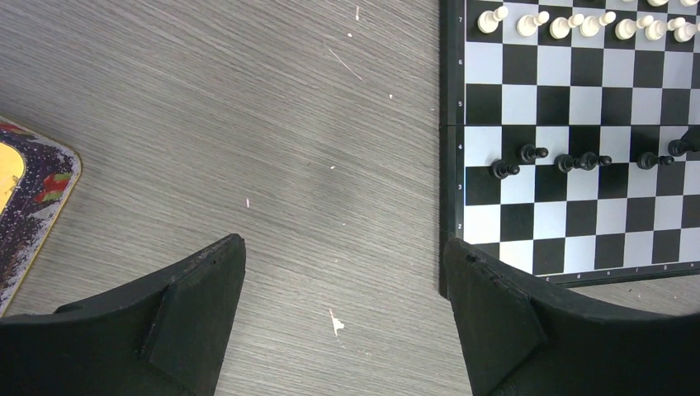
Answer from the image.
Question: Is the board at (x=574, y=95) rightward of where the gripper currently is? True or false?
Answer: True.

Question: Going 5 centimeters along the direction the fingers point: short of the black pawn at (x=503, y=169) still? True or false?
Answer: True.

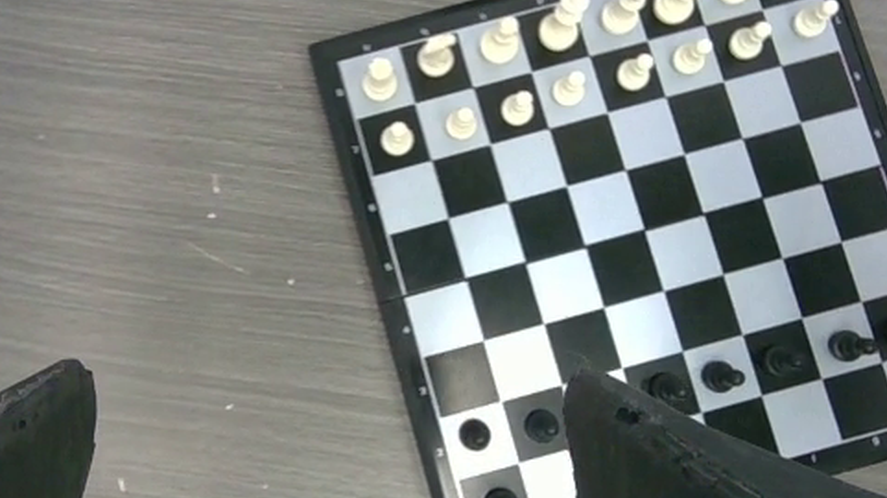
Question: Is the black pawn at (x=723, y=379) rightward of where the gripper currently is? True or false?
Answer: True.

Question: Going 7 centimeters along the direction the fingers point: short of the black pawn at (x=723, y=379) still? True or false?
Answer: True.

